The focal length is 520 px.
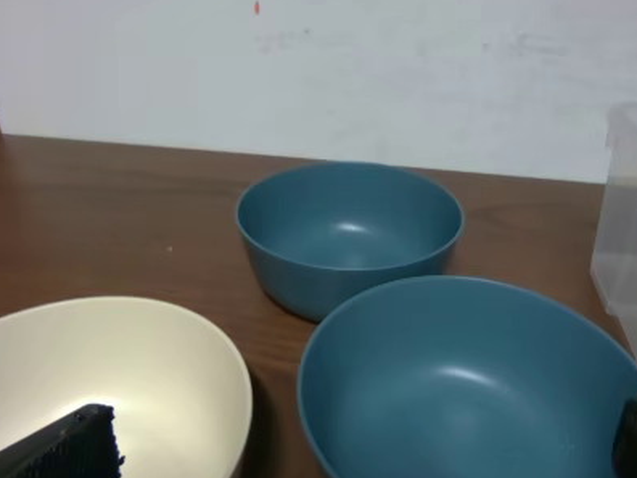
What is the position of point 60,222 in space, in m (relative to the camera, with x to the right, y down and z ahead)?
(-0.240, -0.015, 0.503)

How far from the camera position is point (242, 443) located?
8.50 inches

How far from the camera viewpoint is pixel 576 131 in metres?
0.546

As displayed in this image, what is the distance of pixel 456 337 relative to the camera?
31.4 cm

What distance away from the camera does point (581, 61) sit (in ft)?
1.674

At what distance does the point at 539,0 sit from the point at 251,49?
0.989 feet

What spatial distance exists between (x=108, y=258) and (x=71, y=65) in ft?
1.042

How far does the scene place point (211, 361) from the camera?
27.5 cm

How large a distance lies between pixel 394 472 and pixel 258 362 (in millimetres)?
116

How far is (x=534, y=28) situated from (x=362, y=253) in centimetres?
28.9

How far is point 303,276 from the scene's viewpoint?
337 millimetres

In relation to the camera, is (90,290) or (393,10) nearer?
(90,290)

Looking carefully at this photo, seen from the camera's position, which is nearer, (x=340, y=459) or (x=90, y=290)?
(x=340, y=459)

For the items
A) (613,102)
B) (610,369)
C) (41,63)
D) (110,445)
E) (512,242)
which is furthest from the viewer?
(41,63)

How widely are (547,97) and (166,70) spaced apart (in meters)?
0.427

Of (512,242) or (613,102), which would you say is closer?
(512,242)

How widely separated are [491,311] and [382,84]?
33.9 centimetres

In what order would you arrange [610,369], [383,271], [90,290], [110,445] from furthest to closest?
[90,290]
[383,271]
[610,369]
[110,445]

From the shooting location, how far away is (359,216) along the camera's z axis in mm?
465

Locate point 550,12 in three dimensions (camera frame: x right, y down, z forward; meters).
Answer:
(0.227, -0.221, 0.494)

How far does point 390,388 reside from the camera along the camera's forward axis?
307mm

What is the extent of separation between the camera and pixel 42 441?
80 millimetres

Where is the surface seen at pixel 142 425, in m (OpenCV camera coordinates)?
(-0.098, 0.105, 0.299)
